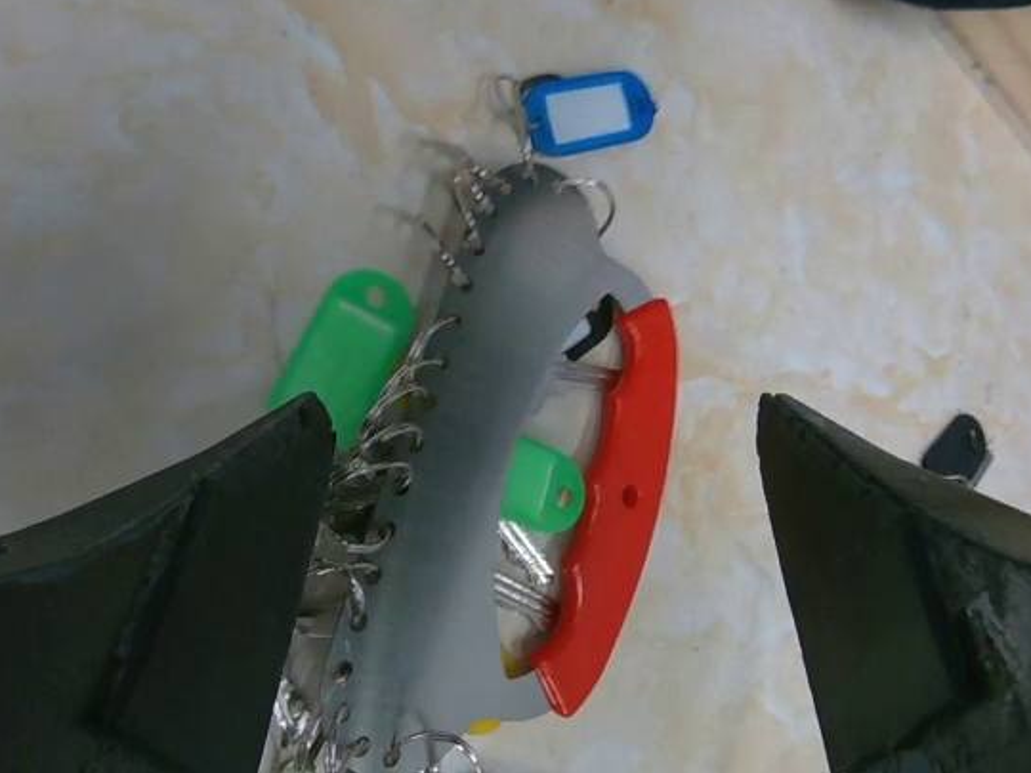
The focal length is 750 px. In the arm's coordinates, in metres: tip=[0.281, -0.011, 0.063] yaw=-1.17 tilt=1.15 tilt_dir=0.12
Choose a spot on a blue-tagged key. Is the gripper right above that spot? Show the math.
Blue-tagged key: pixel (596, 111)
Spot straight below the gripper: (470, 423)
Error right in the image: about 0.041 m
Error up in the image: about 0.094 m
Image right, in the arm's axes = (cos(yaw), sin(yaw)) = (cos(-1.17), sin(-1.17)) = (0.390, -0.921)
Image up, in the arm's axes = (-sin(yaw), cos(yaw)) = (0.921, 0.390)
Move = error right * image right + error up * image up = 0.041 * (0.390, -0.921) + 0.094 * (0.921, 0.390) = (0.103, -0.001) m
Goal = tip + move = (0.281, -0.011) + (0.103, -0.001) = (0.384, -0.012) m
Distance to move = sqrt(0.103^2 + (-0.001)^2) = 0.103 m
Lined up (within 0.02 m)? 0.103 >= 0.02, so no
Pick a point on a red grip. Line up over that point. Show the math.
Red grip: pixel (627, 478)
Spot straight below the gripper: (470, 423)
Error right in the image: about 0.052 m
Error up in the image: about -0.012 m
Image right, in the arm's axes = (cos(yaw), sin(yaw)) = (cos(-1.17), sin(-1.17)) = (0.390, -0.921)
Image up, in the arm's axes = (-sin(yaw), cos(yaw)) = (0.921, 0.390)
Move = error right * image right + error up * image up = 0.052 * (0.390, -0.921) + (-0.012) * (0.921, 0.390) = (0.009, -0.053) m
Goal = tip + move = (0.281, -0.011) + (0.009, -0.053) = (0.290, -0.064) m
Distance to move = sqrt(0.009^2 + (-0.053)^2) = 0.054 m
Already lined up (within 0.02 m)? 0.054 >= 0.02, so no
